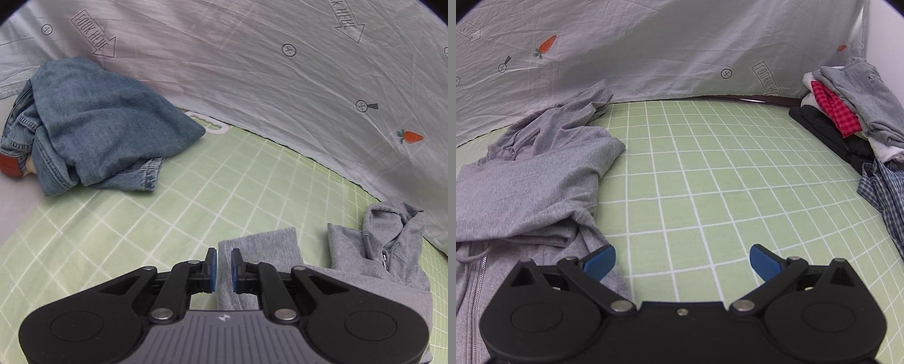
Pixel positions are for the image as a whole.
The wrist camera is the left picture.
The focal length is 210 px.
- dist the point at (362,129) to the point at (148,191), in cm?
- 44.2 centimeters
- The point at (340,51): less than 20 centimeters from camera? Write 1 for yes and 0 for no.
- 0
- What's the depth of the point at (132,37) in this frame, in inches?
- 11.6 inches
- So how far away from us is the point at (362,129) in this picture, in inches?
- 14.3 inches
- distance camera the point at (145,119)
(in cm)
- 29.4 centimeters
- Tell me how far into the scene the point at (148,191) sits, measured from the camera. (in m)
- 0.266 meters
